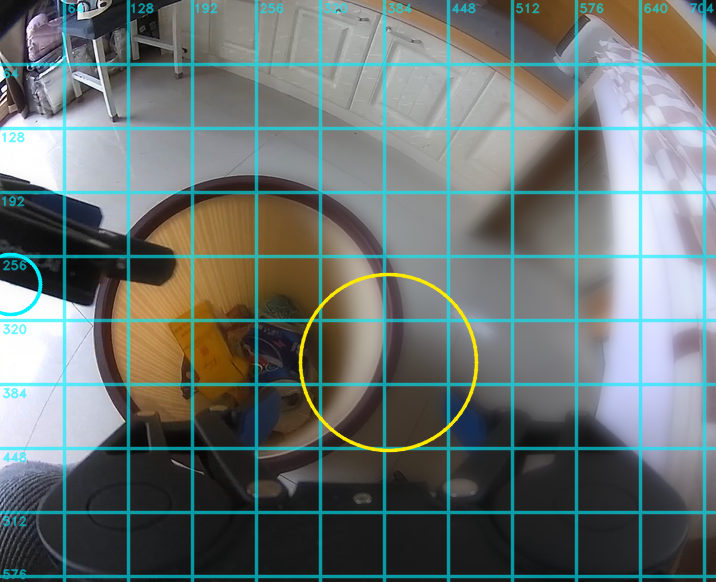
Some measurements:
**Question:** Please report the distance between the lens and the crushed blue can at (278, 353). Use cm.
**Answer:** About 35.8 centimeters.

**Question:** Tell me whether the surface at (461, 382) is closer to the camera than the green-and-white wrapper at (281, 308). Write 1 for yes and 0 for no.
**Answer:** 0

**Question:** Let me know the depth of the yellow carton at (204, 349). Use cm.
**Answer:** About 30.9 centimeters.

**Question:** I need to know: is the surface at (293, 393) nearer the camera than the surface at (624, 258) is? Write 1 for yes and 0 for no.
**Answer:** 0

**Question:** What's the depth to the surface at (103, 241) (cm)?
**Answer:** About 8.6 centimeters.

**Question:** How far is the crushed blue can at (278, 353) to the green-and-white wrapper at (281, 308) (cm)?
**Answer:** About 8.5 centimeters.

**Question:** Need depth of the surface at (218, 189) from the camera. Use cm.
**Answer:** About 26.1 centimeters.

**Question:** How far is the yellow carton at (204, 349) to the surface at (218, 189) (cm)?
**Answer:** About 15.8 centimeters.

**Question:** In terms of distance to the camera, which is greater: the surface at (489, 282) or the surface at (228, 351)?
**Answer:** The surface at (489, 282).

